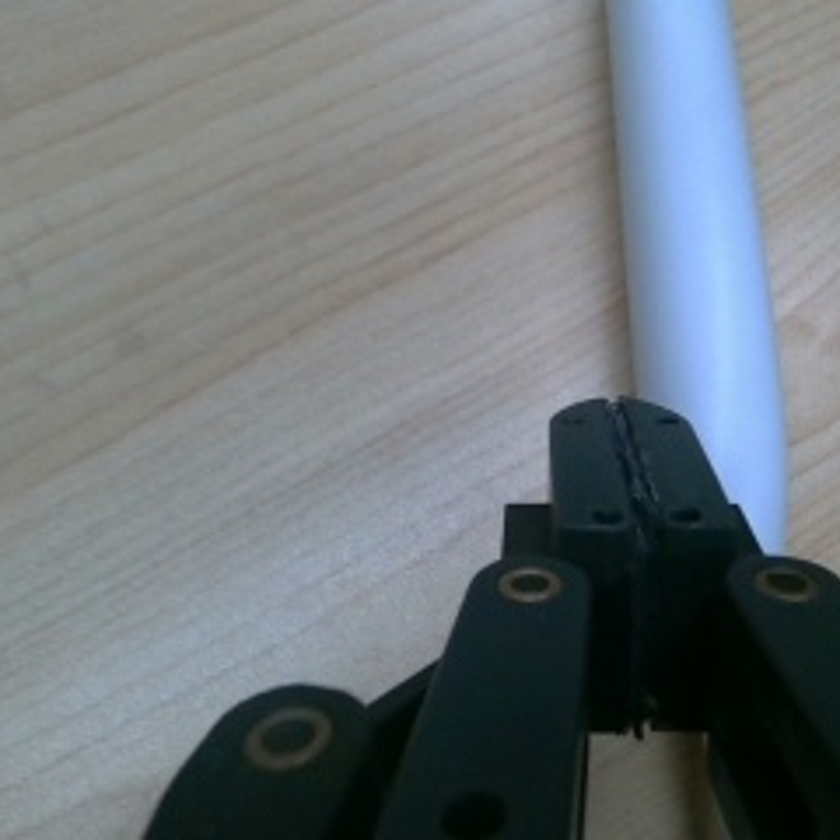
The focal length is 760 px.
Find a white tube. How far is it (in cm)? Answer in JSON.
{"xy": [687, 197], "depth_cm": 13.9}
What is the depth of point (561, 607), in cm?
6.9
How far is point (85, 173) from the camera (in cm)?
14.9
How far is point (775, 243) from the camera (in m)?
0.155
